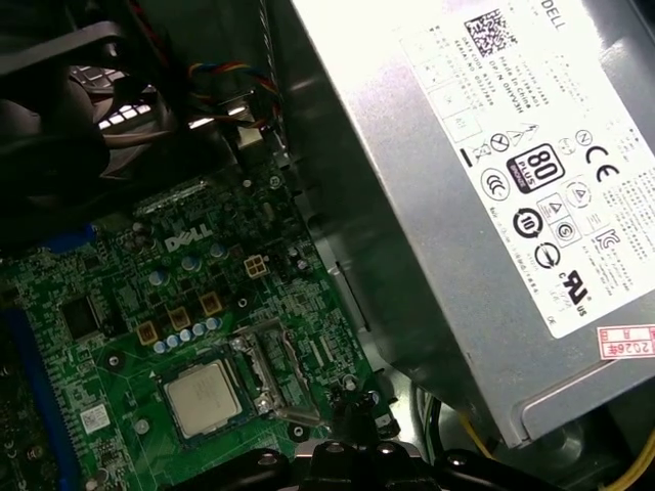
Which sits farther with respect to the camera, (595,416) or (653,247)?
(595,416)

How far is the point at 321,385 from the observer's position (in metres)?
0.220

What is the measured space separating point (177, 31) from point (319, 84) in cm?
7.3

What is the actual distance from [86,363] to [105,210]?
92 millimetres

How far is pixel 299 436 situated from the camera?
0.216 metres

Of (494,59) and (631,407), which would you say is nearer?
(494,59)

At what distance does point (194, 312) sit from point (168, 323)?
0.015 meters

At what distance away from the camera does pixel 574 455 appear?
0.230 m

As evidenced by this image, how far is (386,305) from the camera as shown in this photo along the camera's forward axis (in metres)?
0.151

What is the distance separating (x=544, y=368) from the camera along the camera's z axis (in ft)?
0.280

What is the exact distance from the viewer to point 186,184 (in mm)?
233

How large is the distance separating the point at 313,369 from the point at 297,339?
0.019m

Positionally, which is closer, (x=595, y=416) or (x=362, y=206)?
(x=362, y=206)

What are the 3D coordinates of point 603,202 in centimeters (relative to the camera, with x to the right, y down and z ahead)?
(6.3, -1.1, 9.1)

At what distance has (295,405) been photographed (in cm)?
21.8

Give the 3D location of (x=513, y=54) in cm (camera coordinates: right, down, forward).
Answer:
(4.4, -4.7, 9.5)

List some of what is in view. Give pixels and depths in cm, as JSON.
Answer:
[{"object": "grey power-supply box", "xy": [492, 206], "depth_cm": 9.0}]

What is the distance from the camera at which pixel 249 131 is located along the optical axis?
0.685 feet
